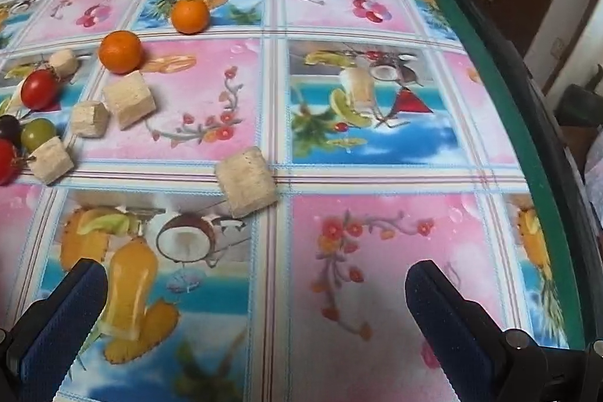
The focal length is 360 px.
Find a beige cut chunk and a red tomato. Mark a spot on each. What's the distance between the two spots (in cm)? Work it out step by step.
Beige cut chunk: at (245, 180), depth ≈ 17.9 cm
Red tomato: at (39, 90), depth ≈ 23.6 cm
Offset in the image plane ≈ 17.3 cm
Depth offset = 23.6 − 17.9 = 5.7 cm
Straight-line distance = √(offset in the image plane² + depth offset²) = √(17.3² + 5.7²) = 18.2 cm
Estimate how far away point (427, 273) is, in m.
0.09
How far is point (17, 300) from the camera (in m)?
0.16
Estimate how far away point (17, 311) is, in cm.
15.9
